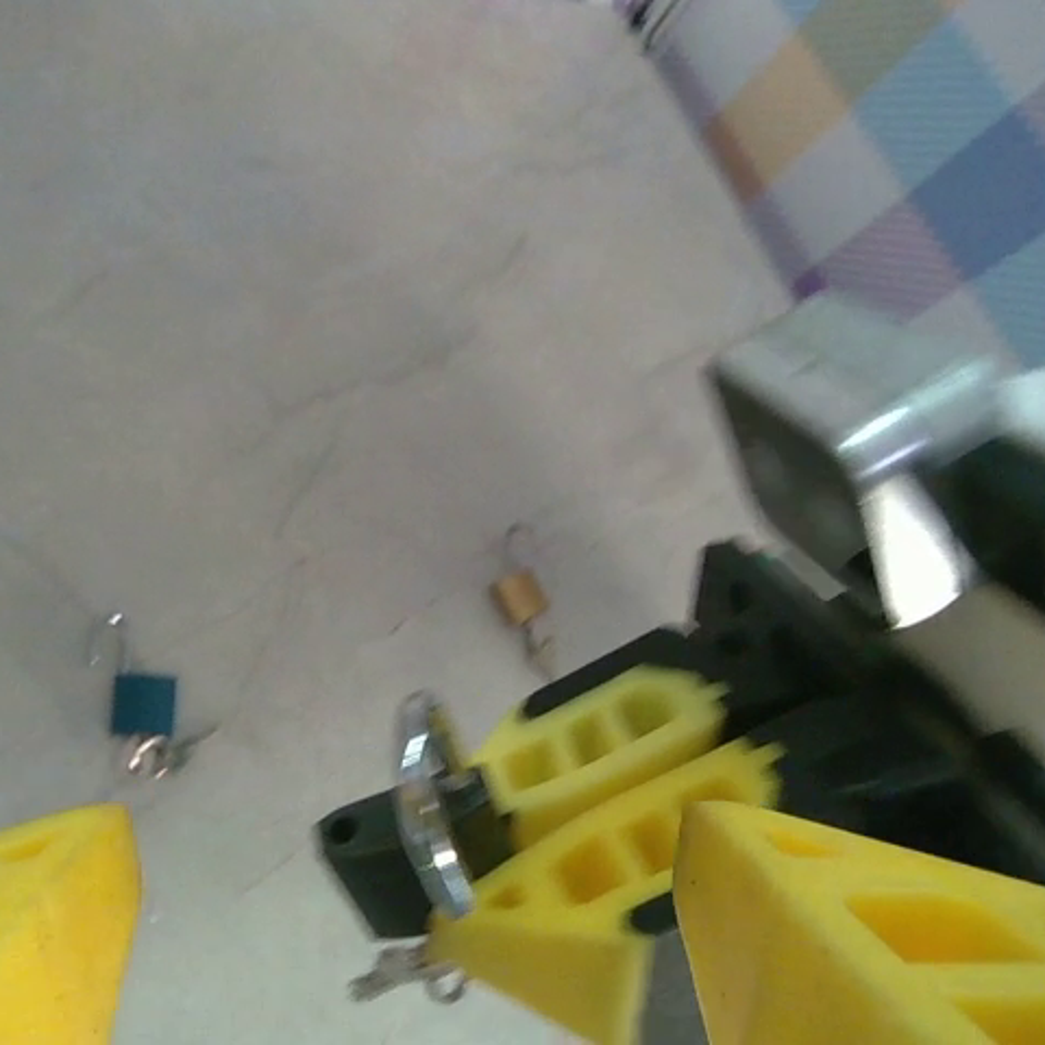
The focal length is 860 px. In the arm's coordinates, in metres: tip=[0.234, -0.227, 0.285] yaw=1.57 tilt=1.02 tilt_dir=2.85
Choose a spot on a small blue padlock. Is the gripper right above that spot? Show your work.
Small blue padlock: at (142, 697)
Where the gripper would land: (83, 949)
Offset right in the image ~ 0.006 m
Offset up in the image ~ 0.090 m
Image right, in the arm's axes = (cos(yaw), sin(yaw)) = (cos(1.57), sin(1.57)) = (0.001, 1.000)
Image up, in the arm's axes = (-sin(yaw), cos(yaw)) = (-1.000, 0.001)
Move = offset right * image right + offset up * image up = 0.006 * (0.001, 1.000) + 0.090 * (-1.000, 0.001) = (-0.090, 0.006) m
New position = tip + move = (0.234, -0.227) + (-0.090, 0.006) = (0.144, -0.221) m
Distance to move = sqrt((-0.090)**2 + 0.006**2) = 0.090 m
Lined up (within 0.02 m)? 0.090 >= 0.02, so no
